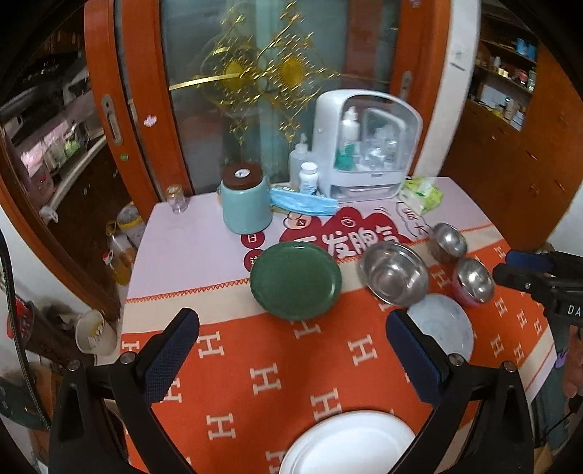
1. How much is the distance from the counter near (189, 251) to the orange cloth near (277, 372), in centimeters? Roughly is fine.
32 centimeters.
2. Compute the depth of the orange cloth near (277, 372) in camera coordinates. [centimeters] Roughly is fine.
33 centimeters.
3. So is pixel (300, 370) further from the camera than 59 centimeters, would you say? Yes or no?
No.
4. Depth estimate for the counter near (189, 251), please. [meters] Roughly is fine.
0.48 meters.
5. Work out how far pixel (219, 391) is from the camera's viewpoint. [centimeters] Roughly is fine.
30 centimeters.
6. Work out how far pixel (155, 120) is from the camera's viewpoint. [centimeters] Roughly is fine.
41 centimeters.
